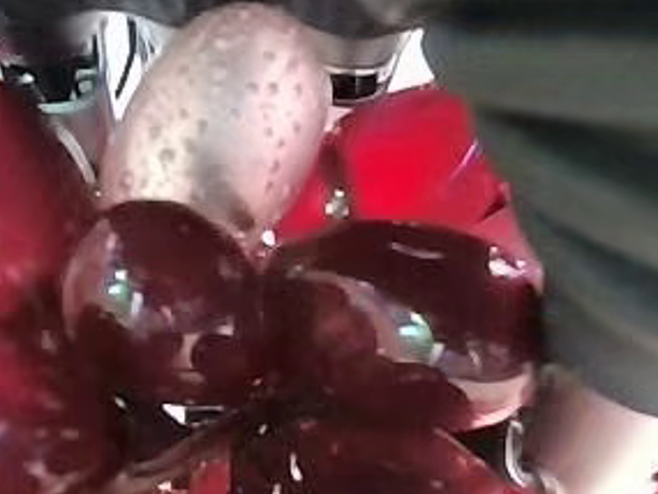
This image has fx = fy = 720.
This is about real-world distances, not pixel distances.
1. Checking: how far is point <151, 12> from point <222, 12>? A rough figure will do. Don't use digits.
One centimetre
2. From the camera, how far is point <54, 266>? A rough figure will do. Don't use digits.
Nine centimetres
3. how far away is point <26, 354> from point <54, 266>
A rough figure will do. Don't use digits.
One centimetre
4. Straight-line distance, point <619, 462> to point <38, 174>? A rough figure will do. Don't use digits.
Eight centimetres
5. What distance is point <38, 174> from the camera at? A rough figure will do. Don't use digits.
Nine centimetres
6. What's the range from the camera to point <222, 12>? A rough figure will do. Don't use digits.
Ten centimetres
